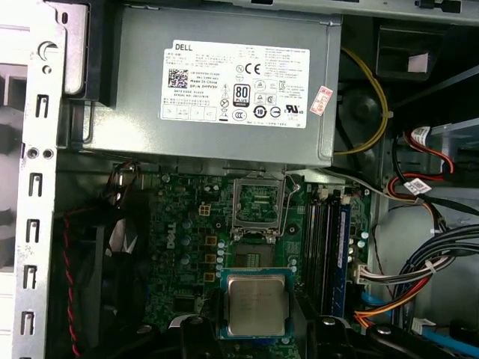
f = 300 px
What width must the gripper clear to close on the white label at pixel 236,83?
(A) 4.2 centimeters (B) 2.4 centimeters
A
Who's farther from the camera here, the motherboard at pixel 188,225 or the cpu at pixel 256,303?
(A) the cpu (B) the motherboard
B
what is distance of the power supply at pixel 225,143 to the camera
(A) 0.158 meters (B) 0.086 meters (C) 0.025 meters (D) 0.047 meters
A
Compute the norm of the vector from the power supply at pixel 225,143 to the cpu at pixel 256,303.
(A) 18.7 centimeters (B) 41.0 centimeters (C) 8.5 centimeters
C
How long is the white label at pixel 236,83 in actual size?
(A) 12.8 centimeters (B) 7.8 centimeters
B
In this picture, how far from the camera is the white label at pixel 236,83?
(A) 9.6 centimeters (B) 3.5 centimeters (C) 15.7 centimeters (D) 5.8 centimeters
C
